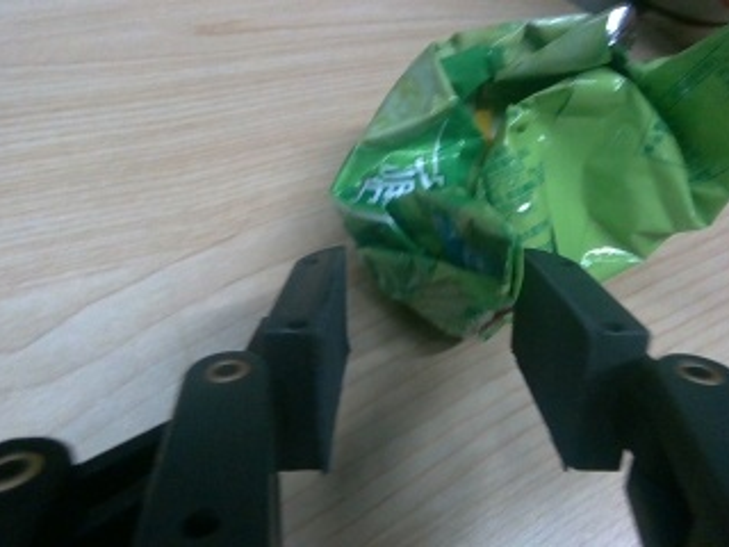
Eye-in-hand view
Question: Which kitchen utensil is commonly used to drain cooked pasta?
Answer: A colander.

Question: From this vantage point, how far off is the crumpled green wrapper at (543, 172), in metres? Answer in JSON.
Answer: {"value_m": 0.099}

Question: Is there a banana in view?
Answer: No, there is not.

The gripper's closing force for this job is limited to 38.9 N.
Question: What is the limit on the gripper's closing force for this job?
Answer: The closing force is limited to 38.9 N.

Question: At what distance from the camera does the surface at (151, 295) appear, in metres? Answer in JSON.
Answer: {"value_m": 0.131}

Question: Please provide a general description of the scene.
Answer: A crumpled, shiny green wrapper rests on a pale surface with a wood-grain pattern. The dark fingers of a gripper extend into view from the lower part of the image. Part of another dark object is visible at the upper right edge.

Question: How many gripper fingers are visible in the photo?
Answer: Two gripper fingers are visible.

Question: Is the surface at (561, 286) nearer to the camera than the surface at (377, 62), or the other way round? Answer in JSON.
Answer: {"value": "surface at (561, 286)"}

